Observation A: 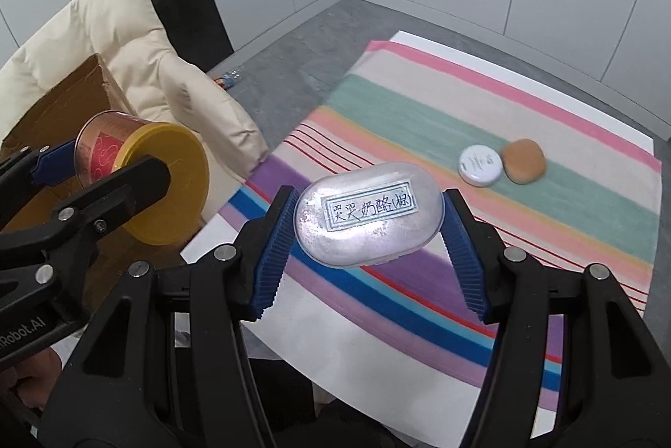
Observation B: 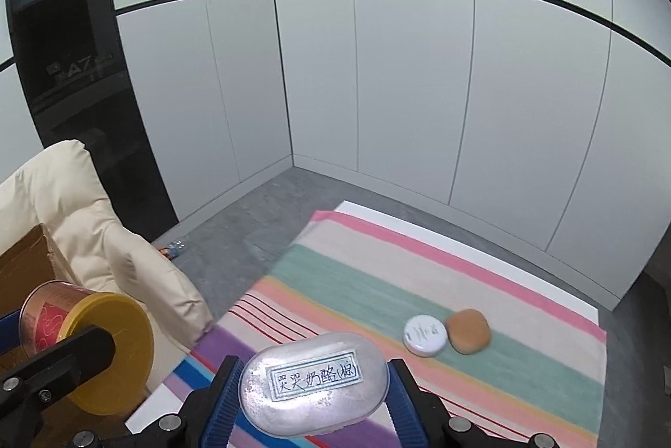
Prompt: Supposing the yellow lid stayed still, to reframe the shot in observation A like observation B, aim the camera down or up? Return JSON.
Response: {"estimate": "up"}

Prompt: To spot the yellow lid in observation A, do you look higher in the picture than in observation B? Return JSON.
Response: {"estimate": "yes"}

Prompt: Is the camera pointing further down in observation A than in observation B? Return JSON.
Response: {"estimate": "yes"}

